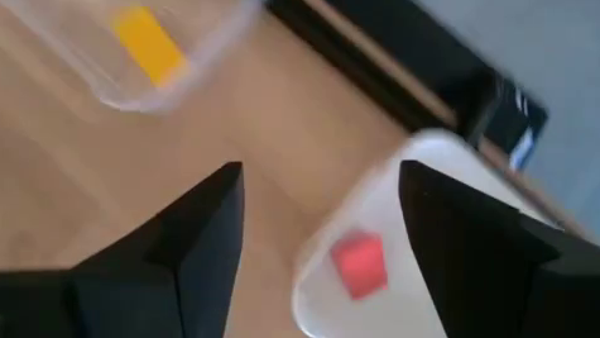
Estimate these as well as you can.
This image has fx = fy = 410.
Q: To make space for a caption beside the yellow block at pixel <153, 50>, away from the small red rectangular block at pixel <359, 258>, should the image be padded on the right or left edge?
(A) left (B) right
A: (A)
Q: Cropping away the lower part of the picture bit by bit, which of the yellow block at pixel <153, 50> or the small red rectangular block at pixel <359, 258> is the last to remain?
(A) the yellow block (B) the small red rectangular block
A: (A)
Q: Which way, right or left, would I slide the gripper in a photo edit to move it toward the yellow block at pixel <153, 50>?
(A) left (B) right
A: (A)
